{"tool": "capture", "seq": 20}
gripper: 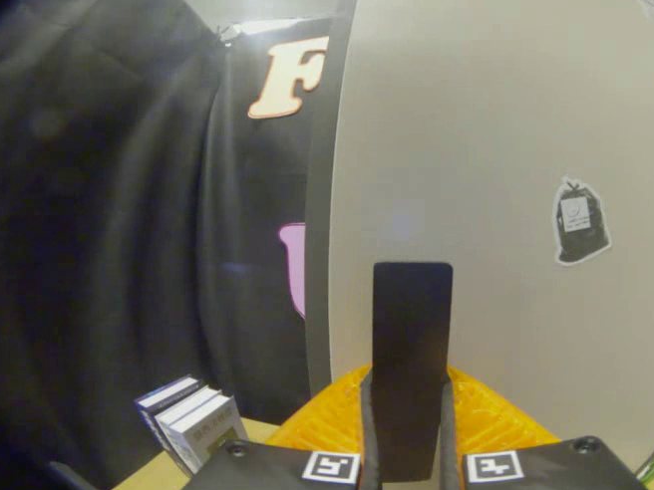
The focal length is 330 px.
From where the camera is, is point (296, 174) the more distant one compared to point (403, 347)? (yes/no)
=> Yes
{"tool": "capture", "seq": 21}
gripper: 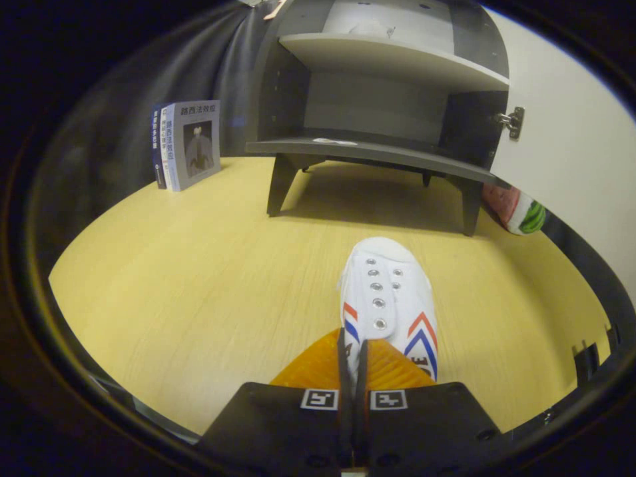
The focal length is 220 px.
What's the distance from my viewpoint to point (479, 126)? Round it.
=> About 25 centimetres
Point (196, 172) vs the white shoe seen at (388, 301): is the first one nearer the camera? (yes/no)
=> No
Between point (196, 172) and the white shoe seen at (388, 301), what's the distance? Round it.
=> About 52 centimetres
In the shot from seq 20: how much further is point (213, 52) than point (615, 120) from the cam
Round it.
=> About 63 centimetres
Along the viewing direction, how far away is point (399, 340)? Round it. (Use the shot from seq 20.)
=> About 11 centimetres
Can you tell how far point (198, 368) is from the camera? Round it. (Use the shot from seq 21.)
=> About 13 centimetres
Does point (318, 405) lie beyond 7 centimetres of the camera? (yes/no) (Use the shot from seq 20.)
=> Yes
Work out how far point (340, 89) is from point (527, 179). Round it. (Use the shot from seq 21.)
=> About 43 centimetres
